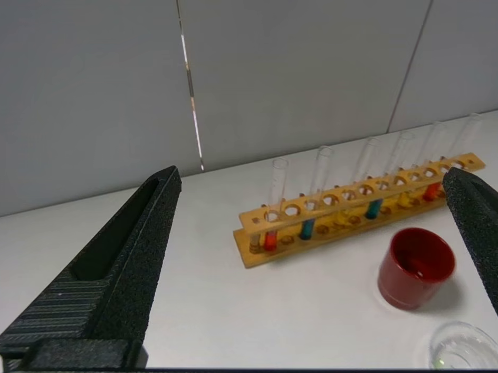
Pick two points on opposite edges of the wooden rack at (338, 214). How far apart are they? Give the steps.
True span ≈ 42.0 cm
Opposite edges: (236, 243), (484, 166)
Apparent span = √((484 - 236)² + (243 - 166)²) = 260 px
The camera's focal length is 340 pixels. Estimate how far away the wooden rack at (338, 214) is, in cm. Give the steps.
Distance = focal length · true span / apparent span = 340 · 42.0 / 260 = 54.9 cm
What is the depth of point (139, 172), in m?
0.596
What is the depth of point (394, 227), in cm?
57.1
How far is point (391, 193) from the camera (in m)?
0.509
